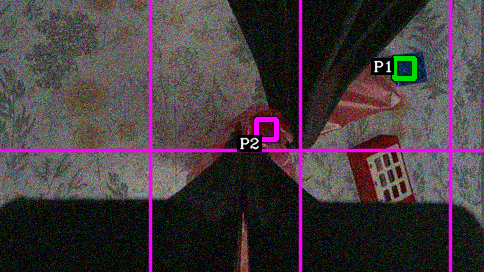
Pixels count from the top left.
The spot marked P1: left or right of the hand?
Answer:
right
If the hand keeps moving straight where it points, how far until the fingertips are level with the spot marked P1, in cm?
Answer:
16.6
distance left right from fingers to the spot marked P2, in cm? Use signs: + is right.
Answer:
0.7
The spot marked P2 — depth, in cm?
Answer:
11.9
